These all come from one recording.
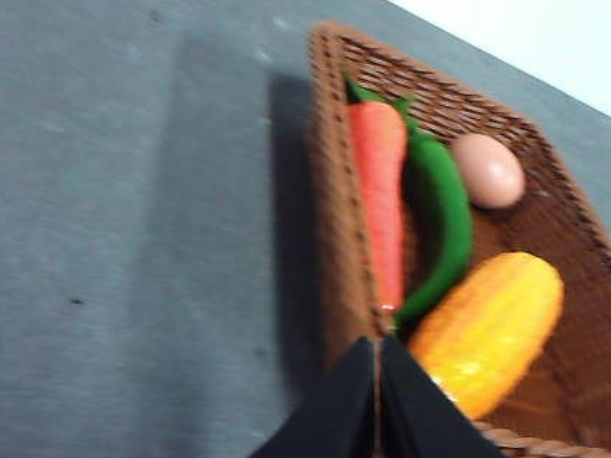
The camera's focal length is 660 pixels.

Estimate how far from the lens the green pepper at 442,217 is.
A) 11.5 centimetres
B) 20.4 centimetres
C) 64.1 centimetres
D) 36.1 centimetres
D
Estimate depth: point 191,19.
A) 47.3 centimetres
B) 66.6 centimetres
A
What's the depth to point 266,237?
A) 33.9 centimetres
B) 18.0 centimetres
A
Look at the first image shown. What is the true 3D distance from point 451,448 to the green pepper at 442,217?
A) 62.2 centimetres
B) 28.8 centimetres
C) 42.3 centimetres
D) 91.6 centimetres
B
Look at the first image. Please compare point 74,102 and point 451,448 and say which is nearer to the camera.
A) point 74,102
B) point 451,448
B
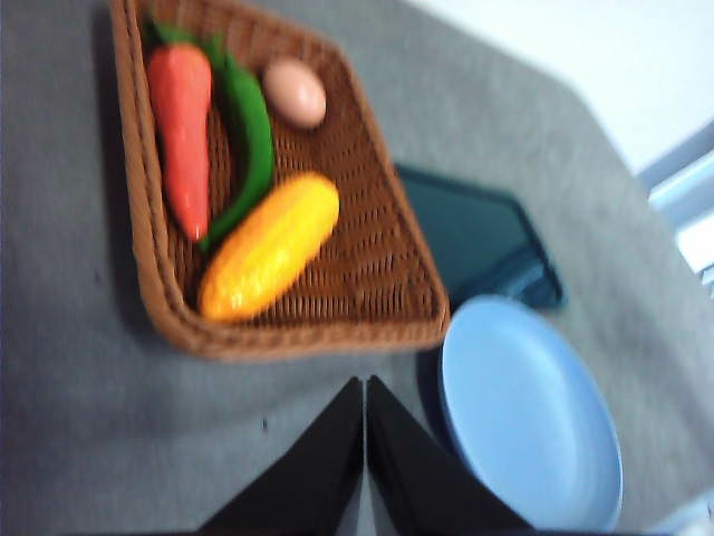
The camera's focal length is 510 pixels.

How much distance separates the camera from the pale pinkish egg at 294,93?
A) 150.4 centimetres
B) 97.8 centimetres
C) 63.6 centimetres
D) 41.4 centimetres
D
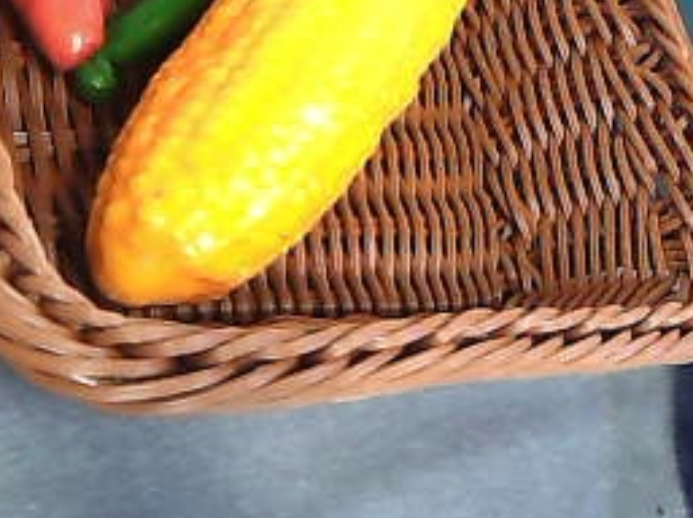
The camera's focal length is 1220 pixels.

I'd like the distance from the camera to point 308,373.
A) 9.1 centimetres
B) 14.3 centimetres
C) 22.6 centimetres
C
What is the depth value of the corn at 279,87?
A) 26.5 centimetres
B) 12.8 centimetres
A
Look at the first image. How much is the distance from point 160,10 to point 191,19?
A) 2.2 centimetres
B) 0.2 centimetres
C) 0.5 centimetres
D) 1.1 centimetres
A
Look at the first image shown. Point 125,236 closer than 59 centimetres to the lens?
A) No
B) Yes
B
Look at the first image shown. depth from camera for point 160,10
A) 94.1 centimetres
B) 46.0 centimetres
B
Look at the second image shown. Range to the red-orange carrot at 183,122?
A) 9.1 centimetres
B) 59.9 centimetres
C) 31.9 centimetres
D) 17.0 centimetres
C
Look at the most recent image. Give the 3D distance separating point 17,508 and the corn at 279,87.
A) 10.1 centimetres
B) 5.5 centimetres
A
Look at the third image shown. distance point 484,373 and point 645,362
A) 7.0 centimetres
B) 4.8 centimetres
B
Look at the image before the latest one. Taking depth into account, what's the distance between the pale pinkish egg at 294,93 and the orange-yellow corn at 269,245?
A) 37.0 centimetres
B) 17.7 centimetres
B
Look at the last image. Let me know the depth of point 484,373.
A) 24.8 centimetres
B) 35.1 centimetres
A
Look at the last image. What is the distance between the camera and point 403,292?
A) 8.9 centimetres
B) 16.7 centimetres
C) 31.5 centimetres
C
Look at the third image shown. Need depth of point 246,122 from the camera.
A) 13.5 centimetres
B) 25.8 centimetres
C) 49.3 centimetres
B
